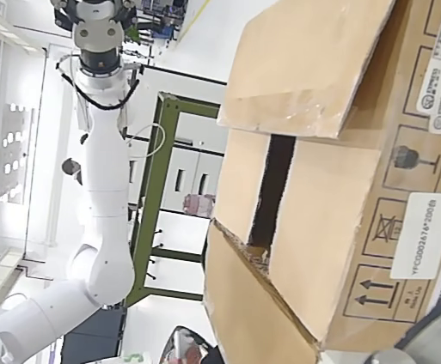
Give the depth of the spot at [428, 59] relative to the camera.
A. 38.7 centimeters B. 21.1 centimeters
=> B
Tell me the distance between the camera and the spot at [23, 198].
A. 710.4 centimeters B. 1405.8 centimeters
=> A
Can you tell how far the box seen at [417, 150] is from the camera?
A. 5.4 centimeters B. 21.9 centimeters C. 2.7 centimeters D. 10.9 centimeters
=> B
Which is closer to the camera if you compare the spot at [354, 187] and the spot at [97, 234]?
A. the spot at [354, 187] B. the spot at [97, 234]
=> A
